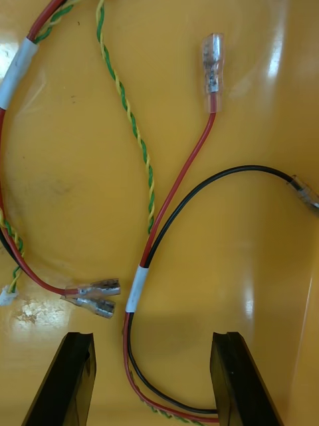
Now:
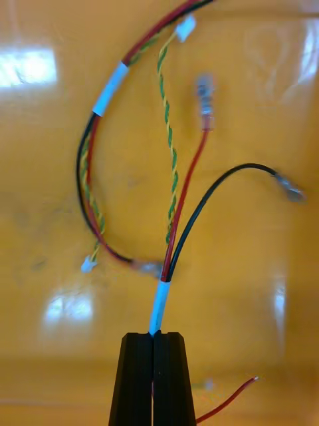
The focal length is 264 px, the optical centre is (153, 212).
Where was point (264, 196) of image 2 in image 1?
[217, 208]
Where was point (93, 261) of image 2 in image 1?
[12, 292]
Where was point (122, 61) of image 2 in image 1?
[28, 37]
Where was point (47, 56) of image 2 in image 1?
out of view
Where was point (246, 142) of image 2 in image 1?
[194, 142]
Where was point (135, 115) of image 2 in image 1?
[52, 108]
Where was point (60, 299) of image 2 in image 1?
out of view
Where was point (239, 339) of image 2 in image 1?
[197, 373]
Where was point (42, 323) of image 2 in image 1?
out of view
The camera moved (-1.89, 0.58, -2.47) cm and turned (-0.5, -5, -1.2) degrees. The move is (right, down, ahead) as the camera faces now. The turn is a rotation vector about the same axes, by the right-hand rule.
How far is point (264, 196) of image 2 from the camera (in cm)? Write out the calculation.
Same point in image 1: (217, 208)
Lens distortion: small
With the camera's turn undone = (217, 208) rotated by (0.5, 5, 1.2) degrees = (242, 207)
Shift in x = 242 - 264 = -22 px
Pixels from centre = 242 - 153 = 89 px
Depth = (focal length · move right - pixels from centre · move ahead) / shift = (264 · (-1.89) - 89 · (-2.47)) / (-22) = (-498.96 - (-219.83)) / (-22) = -279.13 / (-22) = 12.7 cm
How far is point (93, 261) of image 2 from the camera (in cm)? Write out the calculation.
Same point in image 1: (12, 292)
Lens distortion: small
With the camera's turn undone = (12, 292) rotated by (0.5, 5, 1.2) degrees = (39, 284)
Shift in x = 39 - 93 = -54 px
Pixels from centre = 39 - 153 = -114 px
Depth = (focal length · move right - pixels from centre · move ahead) / shift = (264 · (-1.89) - (-114) · (-2.47)) / (-54) = (-498.96 - 281.58) / (-54) = -780.54 / (-54) = 14.5 cm
